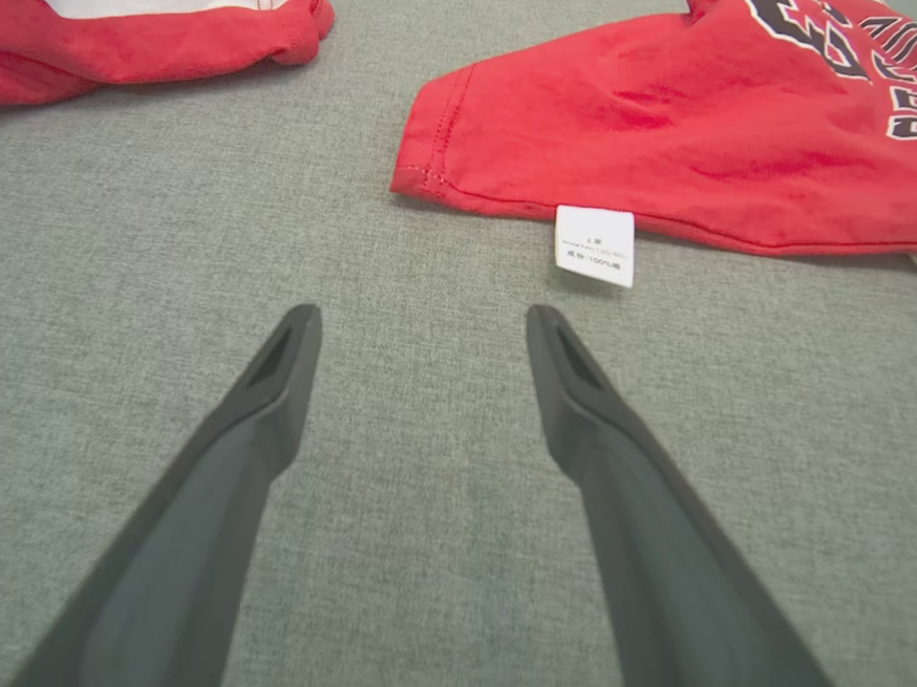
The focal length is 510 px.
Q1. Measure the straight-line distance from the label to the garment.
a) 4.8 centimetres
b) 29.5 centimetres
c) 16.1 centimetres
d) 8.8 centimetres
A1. d

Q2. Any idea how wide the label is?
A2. 2.7 centimetres

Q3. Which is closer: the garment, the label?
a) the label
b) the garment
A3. a

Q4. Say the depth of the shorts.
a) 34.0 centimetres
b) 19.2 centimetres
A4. b

